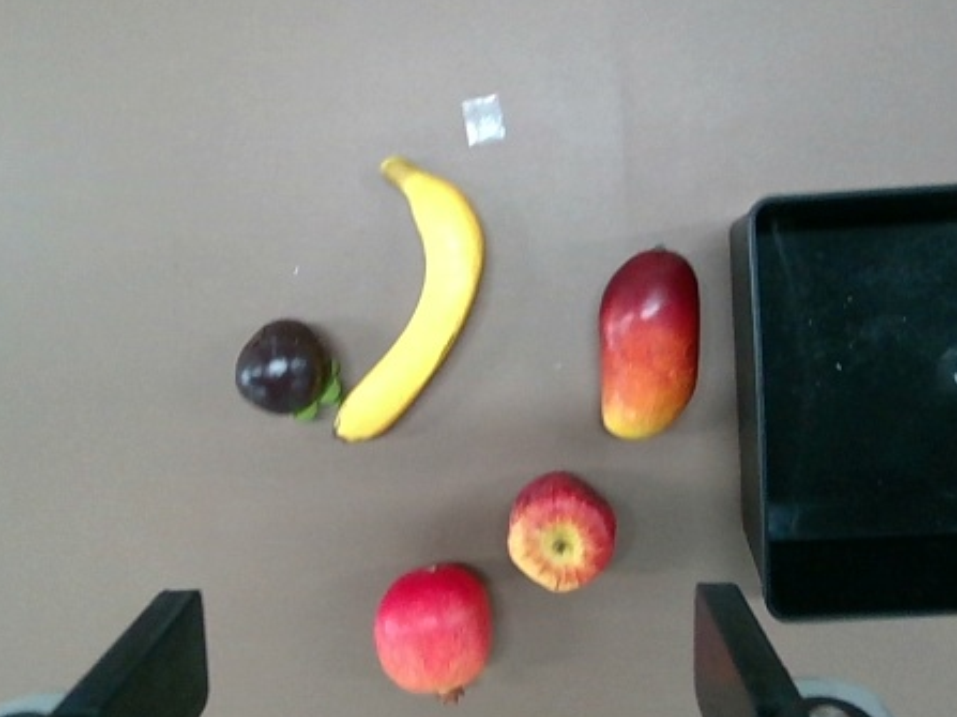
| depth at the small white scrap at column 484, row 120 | 55 centimetres |
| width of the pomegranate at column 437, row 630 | 8 centimetres |
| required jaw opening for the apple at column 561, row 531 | 7 centimetres |
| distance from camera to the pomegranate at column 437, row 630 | 51 centimetres |
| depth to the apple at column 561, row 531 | 51 centimetres |
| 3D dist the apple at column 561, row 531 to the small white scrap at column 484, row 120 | 27 centimetres |
